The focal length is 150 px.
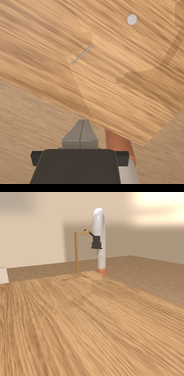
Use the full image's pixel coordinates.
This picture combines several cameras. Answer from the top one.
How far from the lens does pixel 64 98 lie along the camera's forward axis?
38.9 centimetres

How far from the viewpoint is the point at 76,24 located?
0.310 m

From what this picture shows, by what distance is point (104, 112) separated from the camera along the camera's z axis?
1.332 feet

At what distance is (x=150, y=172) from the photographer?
1.590m

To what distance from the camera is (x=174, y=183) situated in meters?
1.674

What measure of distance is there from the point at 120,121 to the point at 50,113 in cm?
94.3

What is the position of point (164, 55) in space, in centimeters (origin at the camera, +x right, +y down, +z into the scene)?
(16.2, -8.3, 33.5)

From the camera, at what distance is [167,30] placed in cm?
31.2

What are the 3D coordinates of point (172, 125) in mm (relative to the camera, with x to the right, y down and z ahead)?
(708, 294, 1305)

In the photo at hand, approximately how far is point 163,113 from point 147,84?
101 mm

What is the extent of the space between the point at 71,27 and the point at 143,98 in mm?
242

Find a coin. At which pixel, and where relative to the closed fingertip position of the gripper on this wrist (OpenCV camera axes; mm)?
(132, 19), offset (90, -187, 112)

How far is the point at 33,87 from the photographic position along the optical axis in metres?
0.375

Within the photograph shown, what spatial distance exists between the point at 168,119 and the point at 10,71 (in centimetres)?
42.6

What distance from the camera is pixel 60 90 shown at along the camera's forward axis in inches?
14.88
